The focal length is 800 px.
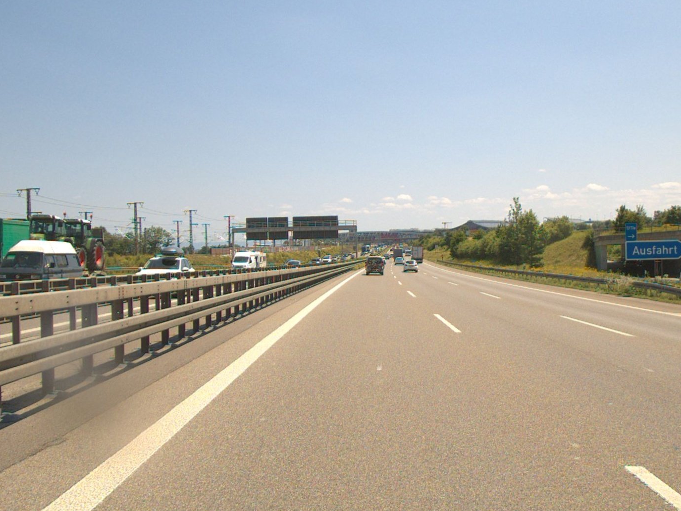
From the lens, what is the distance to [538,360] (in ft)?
40.6

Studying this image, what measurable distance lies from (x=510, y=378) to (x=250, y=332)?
758 cm

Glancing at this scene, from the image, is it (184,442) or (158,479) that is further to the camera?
(184,442)

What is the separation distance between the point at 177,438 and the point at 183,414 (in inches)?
41.6

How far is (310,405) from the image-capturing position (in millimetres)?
8451

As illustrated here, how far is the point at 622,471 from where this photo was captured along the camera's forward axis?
5.85 meters

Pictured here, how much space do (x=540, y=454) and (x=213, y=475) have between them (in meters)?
2.57

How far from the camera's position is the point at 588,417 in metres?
7.77

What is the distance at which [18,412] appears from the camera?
8.25 m

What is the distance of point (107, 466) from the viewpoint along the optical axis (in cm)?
592

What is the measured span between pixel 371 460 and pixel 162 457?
1.61 meters

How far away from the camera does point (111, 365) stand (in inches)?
454

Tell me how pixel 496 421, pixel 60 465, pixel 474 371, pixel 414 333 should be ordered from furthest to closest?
pixel 414 333, pixel 474 371, pixel 496 421, pixel 60 465

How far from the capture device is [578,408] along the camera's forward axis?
832 cm

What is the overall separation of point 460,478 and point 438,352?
25.5ft

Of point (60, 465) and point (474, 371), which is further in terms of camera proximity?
point (474, 371)

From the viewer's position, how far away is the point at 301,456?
6262mm

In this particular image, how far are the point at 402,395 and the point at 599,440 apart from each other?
8.80 feet

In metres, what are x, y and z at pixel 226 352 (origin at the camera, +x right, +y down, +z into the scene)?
(-1.87, 1.51, 13.25)

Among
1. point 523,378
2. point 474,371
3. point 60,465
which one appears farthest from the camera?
point 474,371

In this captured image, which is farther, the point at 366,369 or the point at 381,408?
the point at 366,369

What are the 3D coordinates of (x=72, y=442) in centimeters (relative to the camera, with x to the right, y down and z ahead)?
(-220, 147, 670)

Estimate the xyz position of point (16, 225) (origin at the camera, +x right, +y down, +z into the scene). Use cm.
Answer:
(-1488, -132, 3757)
